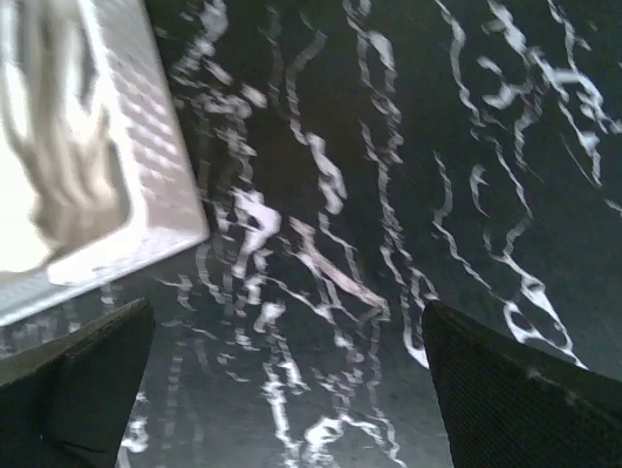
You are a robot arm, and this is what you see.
Is the distance from the camera to the point at x=253, y=150 greater than the distance to the point at x=396, y=428? Reply YES or NO.

YES

Distance of the point at x=389, y=15 from camera < 70 cm? Reply YES or NO.

YES

What's the range from the camera to the point at x=43, y=467? In centimetres, please. No need to be exact.

8 cm

In this image, is the point at x=36, y=48 over 20 cm away from the camera? Reply YES or NO.

YES

I need to know: is the point at x=178, y=58 over 70 cm from the camera? Reply YES or NO.

NO

Now find how far the point at x=178, y=58 is from the point at x=396, y=428. In centimetres, please. No need to be exact.

29 cm

